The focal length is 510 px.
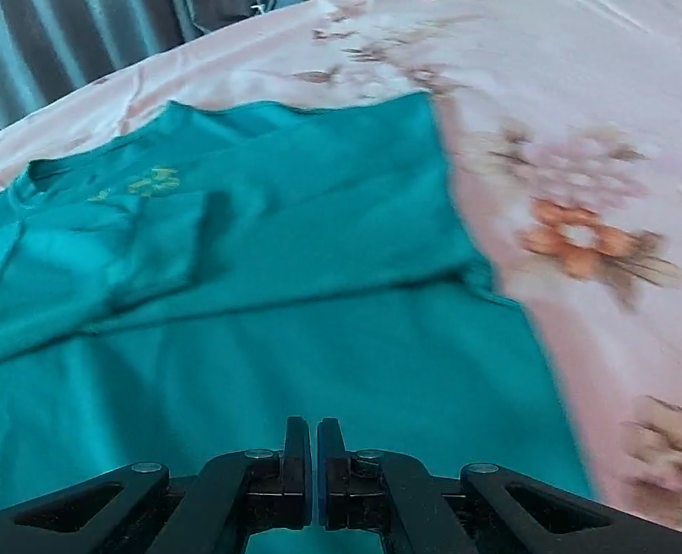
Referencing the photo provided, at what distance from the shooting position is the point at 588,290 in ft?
0.73

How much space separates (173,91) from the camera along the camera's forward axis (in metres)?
0.50

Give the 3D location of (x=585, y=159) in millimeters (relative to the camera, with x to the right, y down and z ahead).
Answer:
(158, -77, 301)

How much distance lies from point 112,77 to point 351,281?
1.671 ft

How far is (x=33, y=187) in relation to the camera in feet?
1.38

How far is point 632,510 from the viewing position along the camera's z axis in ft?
0.49

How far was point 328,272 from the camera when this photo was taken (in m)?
0.26

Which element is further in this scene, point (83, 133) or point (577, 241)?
point (83, 133)

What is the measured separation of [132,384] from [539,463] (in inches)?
7.19

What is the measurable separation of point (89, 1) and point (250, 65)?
1264 millimetres

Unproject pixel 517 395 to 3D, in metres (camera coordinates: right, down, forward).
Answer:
(0.069, 0.045, 0.188)

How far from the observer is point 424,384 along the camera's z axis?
0.665 ft

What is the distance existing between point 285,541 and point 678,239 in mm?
242

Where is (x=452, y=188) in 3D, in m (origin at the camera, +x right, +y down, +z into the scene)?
(0.067, -0.053, 0.300)

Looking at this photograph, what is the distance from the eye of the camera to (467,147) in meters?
0.33

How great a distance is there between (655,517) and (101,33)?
5.858 feet

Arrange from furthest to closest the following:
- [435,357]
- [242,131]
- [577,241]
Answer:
[242,131] → [577,241] → [435,357]

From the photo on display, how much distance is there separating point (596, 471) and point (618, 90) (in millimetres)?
320

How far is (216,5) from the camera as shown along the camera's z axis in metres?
1.46

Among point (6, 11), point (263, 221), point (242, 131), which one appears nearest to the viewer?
point (263, 221)

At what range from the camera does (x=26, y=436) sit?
0.21m

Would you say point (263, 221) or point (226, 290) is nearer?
point (226, 290)

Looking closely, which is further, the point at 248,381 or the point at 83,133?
the point at 83,133
